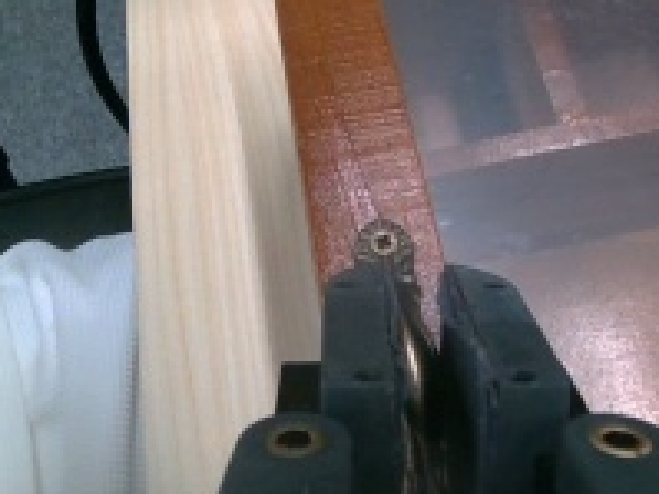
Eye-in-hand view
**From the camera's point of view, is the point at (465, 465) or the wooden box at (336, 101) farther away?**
wooden box at (336, 101)

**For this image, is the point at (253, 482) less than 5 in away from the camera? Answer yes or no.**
yes

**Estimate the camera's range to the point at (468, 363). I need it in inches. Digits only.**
3.3

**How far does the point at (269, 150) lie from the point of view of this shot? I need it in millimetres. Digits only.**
248

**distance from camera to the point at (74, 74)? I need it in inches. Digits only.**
49.4

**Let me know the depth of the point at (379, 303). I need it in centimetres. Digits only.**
9.5

